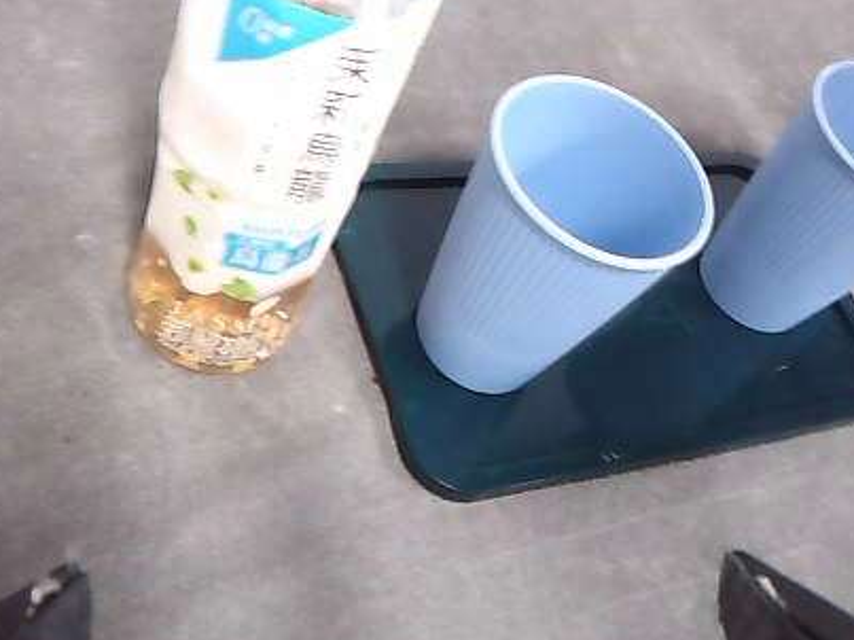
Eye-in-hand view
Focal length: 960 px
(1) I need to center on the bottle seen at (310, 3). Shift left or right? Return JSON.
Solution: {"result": "left"}
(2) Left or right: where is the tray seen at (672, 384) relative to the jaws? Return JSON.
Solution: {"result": "right"}
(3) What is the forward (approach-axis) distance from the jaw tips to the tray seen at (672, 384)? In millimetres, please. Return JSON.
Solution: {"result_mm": 289}
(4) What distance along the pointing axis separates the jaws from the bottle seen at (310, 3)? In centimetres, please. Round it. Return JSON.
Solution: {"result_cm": 15}
